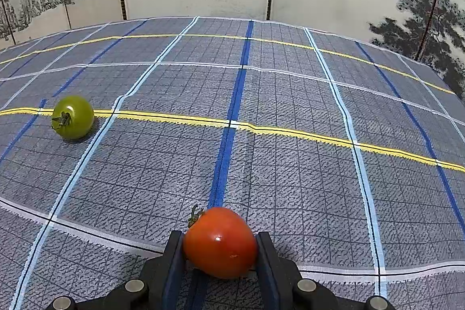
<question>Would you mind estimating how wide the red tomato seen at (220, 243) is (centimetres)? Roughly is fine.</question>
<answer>3 cm</answer>
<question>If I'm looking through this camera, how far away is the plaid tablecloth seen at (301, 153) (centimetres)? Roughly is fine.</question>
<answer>17 cm</answer>
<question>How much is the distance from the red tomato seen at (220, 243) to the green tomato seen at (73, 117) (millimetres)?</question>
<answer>148 mm</answer>
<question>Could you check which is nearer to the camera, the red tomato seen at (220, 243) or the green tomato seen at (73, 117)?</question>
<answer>The red tomato</answer>
